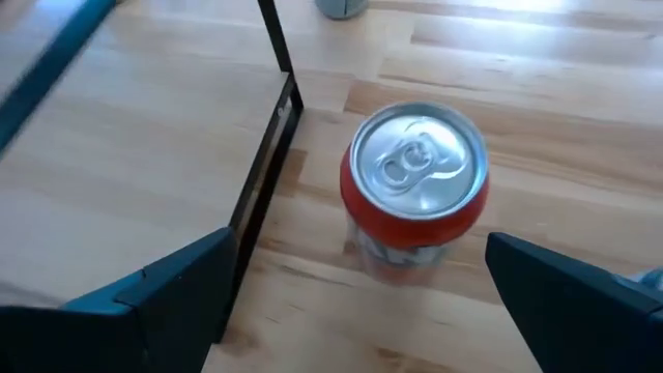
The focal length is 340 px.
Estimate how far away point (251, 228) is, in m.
0.261
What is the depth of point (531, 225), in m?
0.242
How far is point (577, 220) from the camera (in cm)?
24.0
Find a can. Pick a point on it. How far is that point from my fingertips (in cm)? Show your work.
Where the fingertips would meet: pixel (370, 245), depth ≈ 10.9 cm
Can: pixel (415, 156), depth ≈ 13.9 cm
Forward = object depth - fingertip depth = 13.9 - 10.9 = 3.0 cm
Right of the fingertips ≈ 2.2 cm
Down from the fingertips ≈ -3.1 cm
Total distance = sqrt(forward^2 + right^2 + down^2) = sqrt(3.0^2 + 2.2^2 + (-3.1)^2) = 4.8 cm
